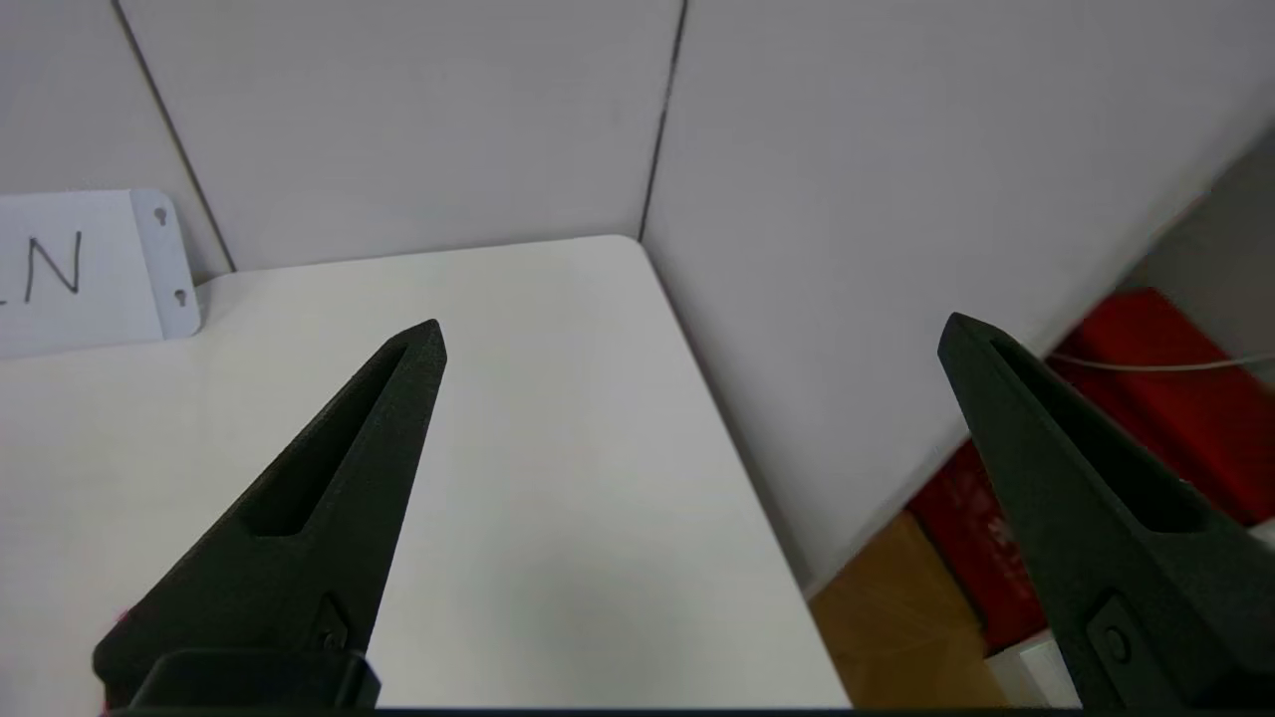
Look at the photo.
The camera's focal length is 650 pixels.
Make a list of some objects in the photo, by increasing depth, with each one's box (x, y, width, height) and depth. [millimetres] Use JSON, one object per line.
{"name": "white sign", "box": [0, 190, 200, 168], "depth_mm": 511}
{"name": "red box", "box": [909, 289, 366, 362], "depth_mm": 838}

